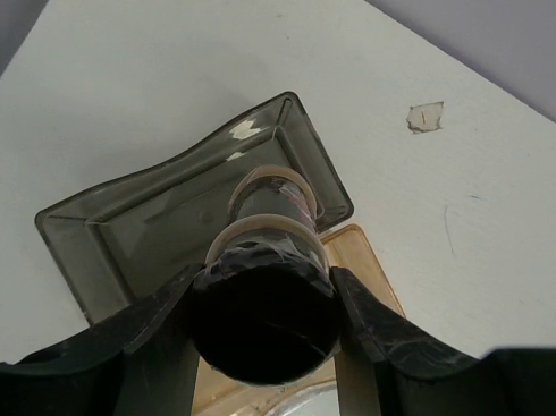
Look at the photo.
The z-distance from the camera to the spot at pixel (345, 234) is 25.7 cm.
Between the spot at pixel (95, 83) and the spot at pixel (107, 354), the distance is 27.7 cm.
The spot at pixel (141, 255) is at a depth of 30.6 cm.
The spot at pixel (95, 83) is more remote from the camera than the spot at pixel (107, 354) by 23.5 cm.
